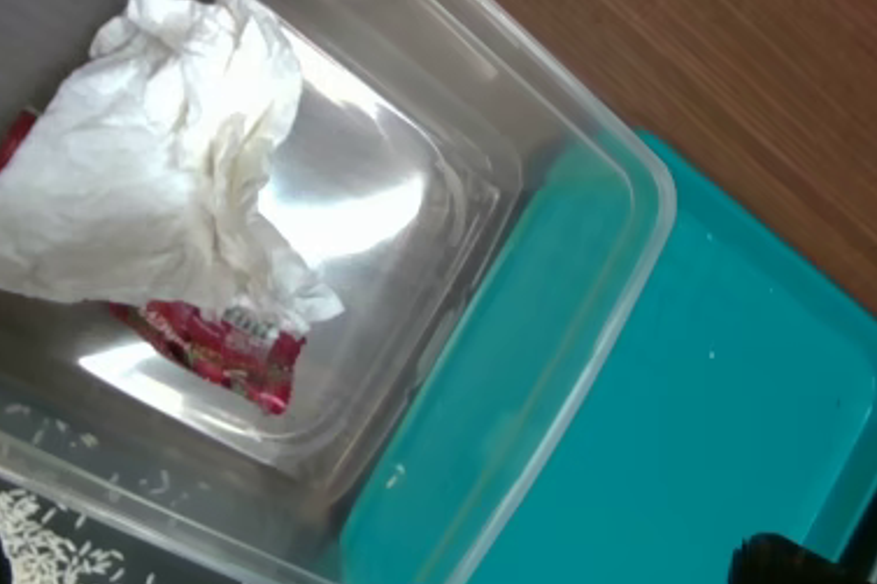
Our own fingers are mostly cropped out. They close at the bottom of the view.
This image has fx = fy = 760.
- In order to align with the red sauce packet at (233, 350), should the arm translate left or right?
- Left.
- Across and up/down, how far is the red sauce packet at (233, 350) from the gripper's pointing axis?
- Left: 51 mm, then down: 67 mm.
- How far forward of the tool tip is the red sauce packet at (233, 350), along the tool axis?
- Around 167 mm.
